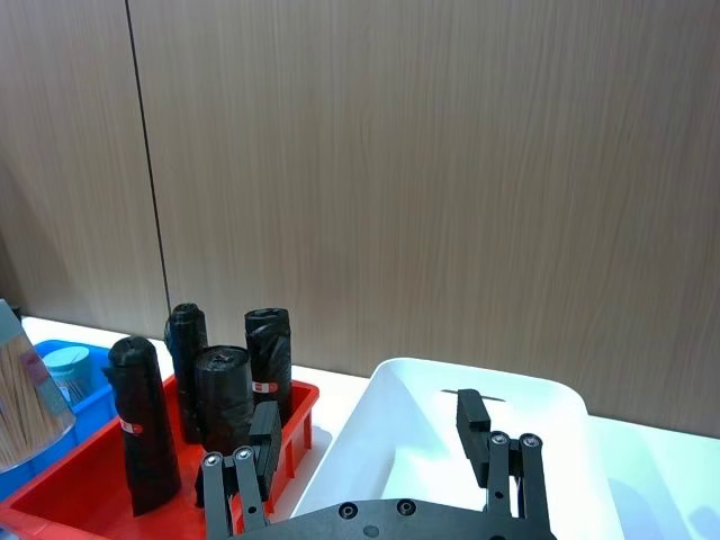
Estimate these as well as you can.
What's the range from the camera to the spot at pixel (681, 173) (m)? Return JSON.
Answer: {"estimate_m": 0.455}
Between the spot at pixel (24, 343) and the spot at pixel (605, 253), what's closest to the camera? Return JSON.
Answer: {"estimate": "spot at pixel (24, 343)"}
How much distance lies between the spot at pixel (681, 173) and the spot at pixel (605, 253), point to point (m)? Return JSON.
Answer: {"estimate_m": 0.107}
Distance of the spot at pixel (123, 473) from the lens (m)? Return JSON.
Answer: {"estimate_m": 0.435}
